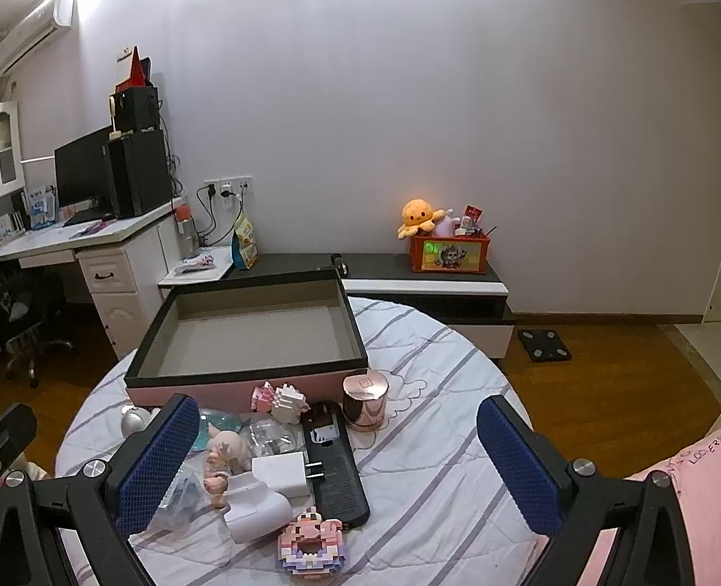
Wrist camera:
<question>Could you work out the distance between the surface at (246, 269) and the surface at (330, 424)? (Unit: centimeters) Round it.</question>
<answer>120</answer>
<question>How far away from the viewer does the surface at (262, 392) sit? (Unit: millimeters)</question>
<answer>312</answer>
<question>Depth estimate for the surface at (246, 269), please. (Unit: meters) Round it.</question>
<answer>1.40</answer>
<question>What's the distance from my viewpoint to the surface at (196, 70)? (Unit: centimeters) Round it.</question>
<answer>115</answer>
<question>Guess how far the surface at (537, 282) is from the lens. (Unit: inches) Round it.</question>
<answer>63</answer>
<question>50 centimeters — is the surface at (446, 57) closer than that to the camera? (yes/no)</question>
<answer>no</answer>
